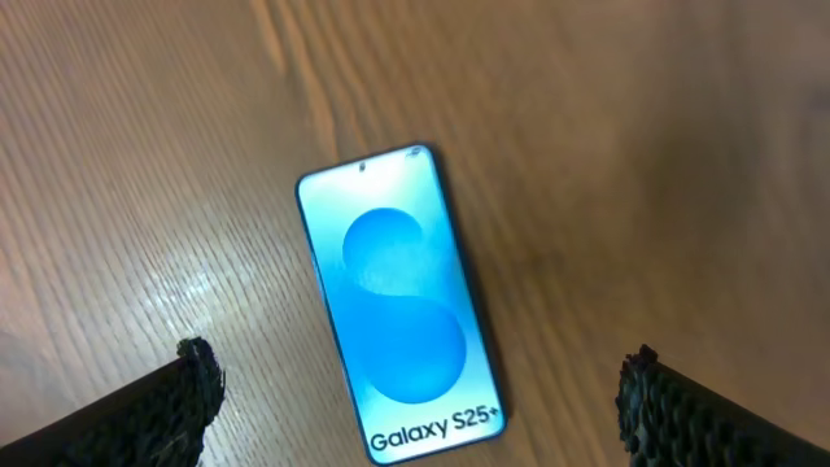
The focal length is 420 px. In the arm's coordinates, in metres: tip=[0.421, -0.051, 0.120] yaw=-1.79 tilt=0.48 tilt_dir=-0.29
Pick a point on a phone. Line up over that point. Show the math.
Phone: at (398, 300)
Where the gripper would land: (406, 303)
Error right in the picture: about -0.003 m
Error up in the picture: about 0.001 m
Picture right, in the arm's axes = (cos(yaw), sin(yaw)) = (cos(-1.79), sin(-1.79)) = (-0.217, -0.976)
Picture up, in the arm's axes = (-sin(yaw), cos(yaw)) = (0.976, -0.217)
Move = error right * picture right + error up * picture up = -0.003 * (-0.217, -0.976) + 0.001 * (0.976, -0.217) = (0.002, 0.003) m
New position = tip + move = (0.421, -0.051) + (0.002, 0.003) = (0.423, -0.048) m
Distance to move = sqrt(0.002^2 + 0.003^2) = 0.004 m
Already lined up (within 0.02 m)? 0.004 < 0.02, so yes
